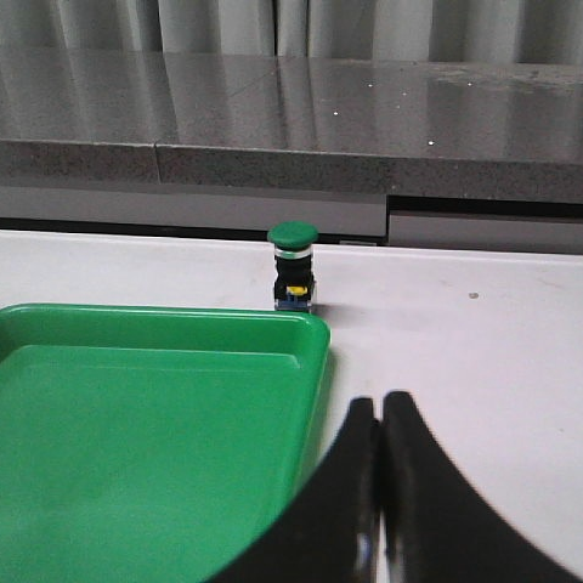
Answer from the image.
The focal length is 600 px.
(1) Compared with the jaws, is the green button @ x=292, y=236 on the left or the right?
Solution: I'm going with left.
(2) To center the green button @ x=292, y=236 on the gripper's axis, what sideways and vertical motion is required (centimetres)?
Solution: You'd move 6.8 cm left and 5.6 cm down.
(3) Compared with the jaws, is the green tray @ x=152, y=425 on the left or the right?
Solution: I'm going with left.
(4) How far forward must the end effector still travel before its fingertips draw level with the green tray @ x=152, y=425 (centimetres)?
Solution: 21.9 cm forward.
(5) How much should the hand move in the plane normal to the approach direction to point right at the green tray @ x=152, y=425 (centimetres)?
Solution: Move the gripper 14.4 cm left and 14.6 cm down.
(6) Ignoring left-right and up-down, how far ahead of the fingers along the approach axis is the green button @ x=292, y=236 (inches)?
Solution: About 13.0 in along the axis.
